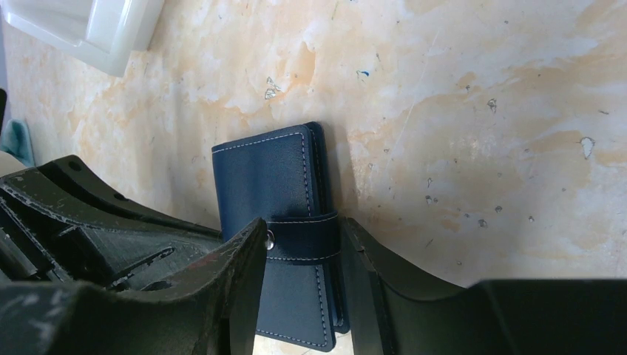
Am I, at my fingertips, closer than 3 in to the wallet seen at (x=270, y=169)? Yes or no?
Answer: Yes.
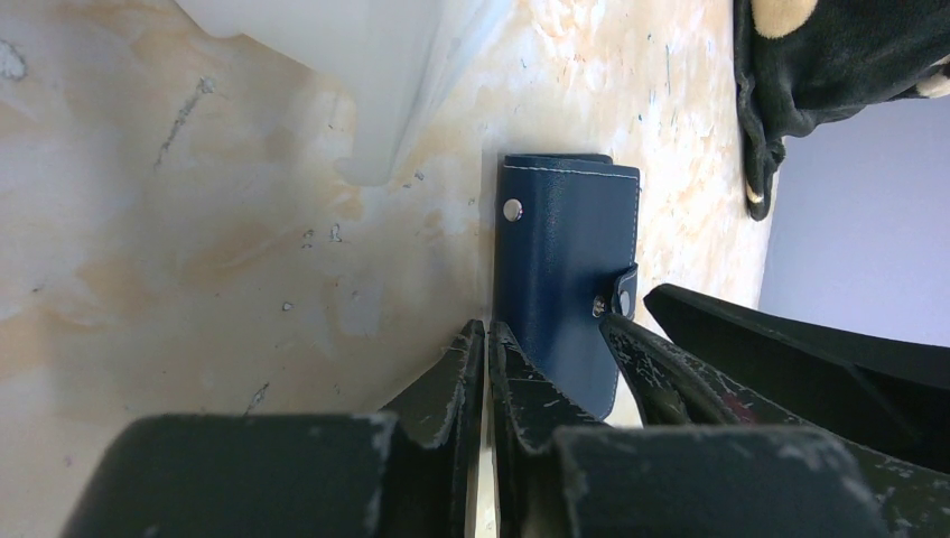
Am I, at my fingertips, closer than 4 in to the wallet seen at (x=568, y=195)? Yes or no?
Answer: Yes.
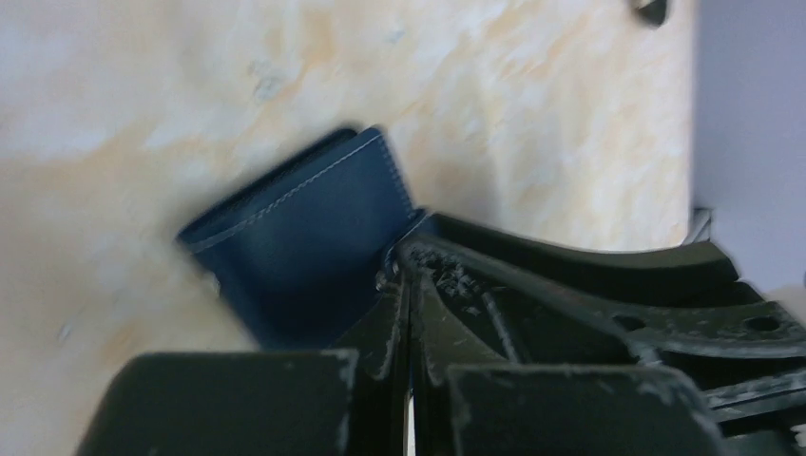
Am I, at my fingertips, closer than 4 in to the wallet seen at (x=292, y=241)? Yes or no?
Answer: Yes.
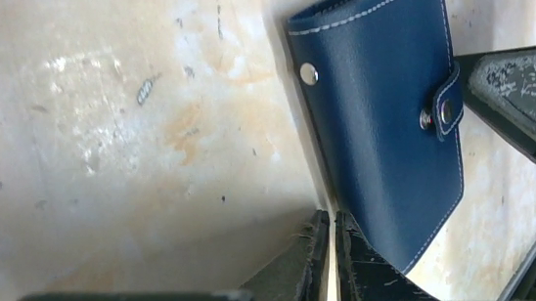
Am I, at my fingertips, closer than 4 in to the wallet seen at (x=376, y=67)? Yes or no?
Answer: Yes.
